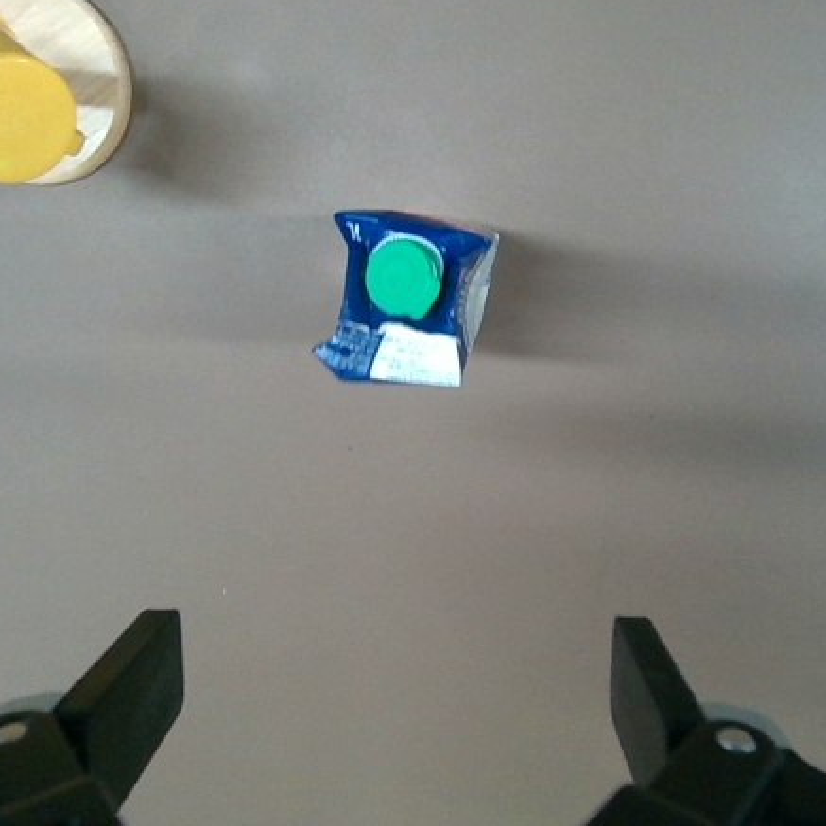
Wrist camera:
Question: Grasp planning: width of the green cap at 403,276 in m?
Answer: Approx. 0.032m.

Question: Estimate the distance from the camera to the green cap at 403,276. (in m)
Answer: Approx. 0.305m.

